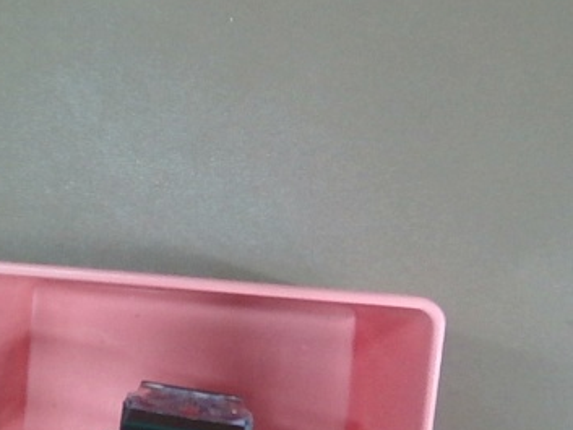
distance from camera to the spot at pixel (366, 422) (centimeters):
22.7
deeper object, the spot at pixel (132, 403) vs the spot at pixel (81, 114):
spot at pixel (81, 114)
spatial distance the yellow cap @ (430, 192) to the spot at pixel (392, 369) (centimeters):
not visible
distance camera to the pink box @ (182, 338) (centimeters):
23.9
